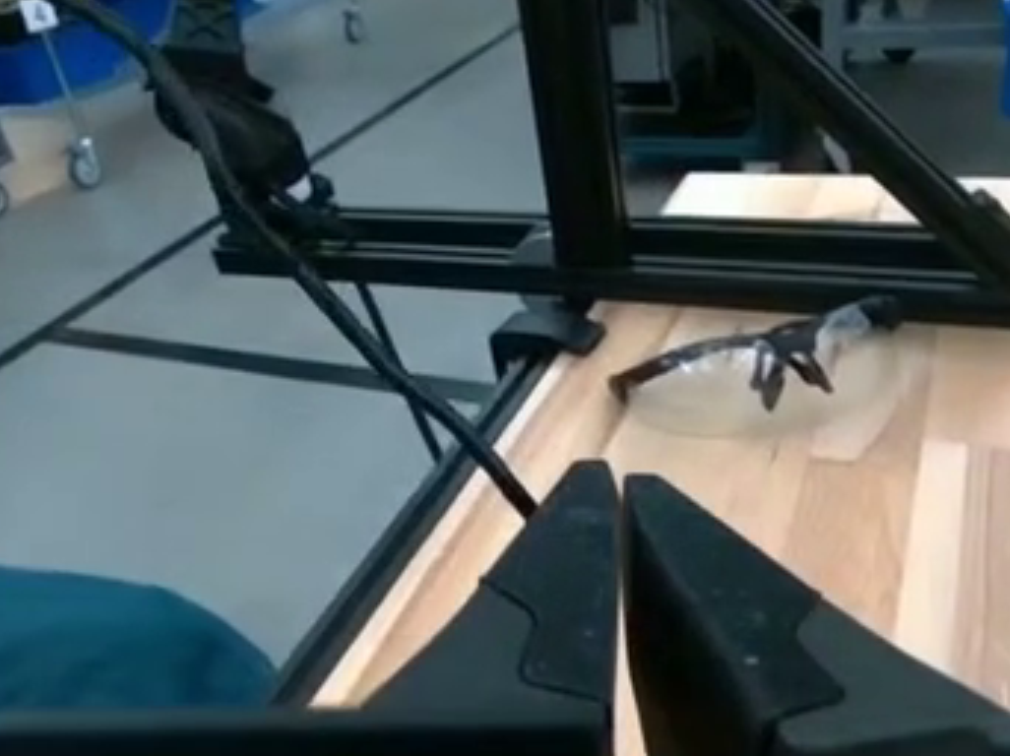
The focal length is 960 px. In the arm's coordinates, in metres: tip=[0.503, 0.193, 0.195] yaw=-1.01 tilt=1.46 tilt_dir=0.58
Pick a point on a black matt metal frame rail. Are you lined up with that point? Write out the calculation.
Black matt metal frame rail: at (976, 270)
Where the gripper would land if lowered straight down: below the picture
Offset right in the picture: about 0.184 m
Offset up in the picture: about 0.337 m
Picture right, in the arm's axes = (cos(yaw), sin(yaw)) = (cos(-1.01), sin(-1.01)) = (0.532, -0.847)
Picture up, in the arm's axes = (-sin(yaw), cos(yaw)) = (0.847, 0.532)
Move = offset right * picture right + offset up * picture up = 0.184 * (0.532, -0.847) + 0.337 * (0.847, 0.532) = (0.383, 0.023) m
Target = tip + move = (0.503, 0.193) + (0.383, 0.023) = (0.886, 0.216) m
Length of the move = sqrt(0.383^2 + 0.023^2) = 0.384 m
Lined up (within 0.02 m)? 0.384 >= 0.02, so no
